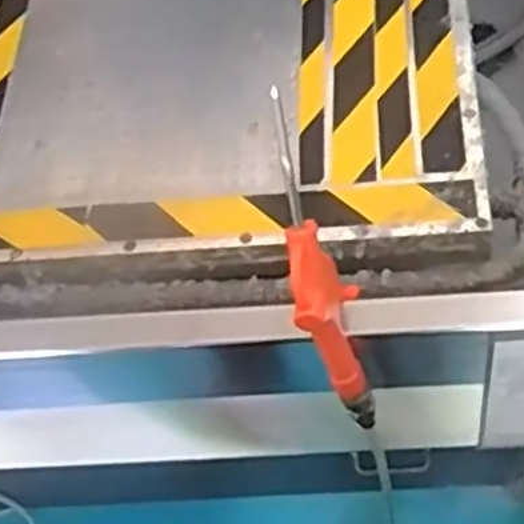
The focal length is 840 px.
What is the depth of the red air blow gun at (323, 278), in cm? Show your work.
Endpoints: (274, 86), (369, 429)
Actual size ≈ 23.5 cm
Size in the image = sqrt((369 - 274)^2 + (429 - 86)^2) = 356 px
Depth = focal length * actual size / size in the image = 840 * 23.5 / 356 = 55.4 cm
